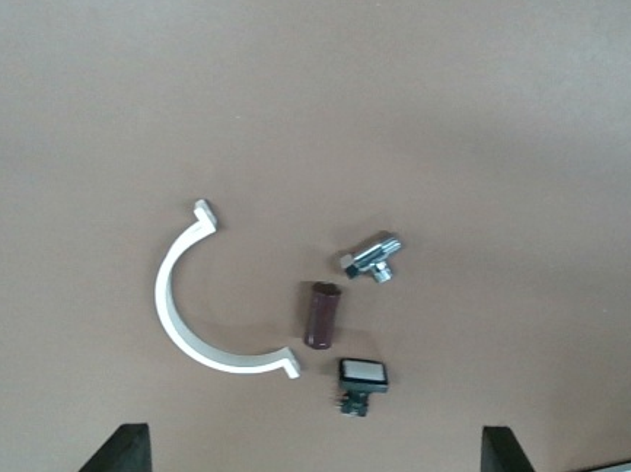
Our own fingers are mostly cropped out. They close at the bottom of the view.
the metal fitting at (370, 260) relative to gripper (cm; use signs: + is right and down and forward)	(3, -1, 38)
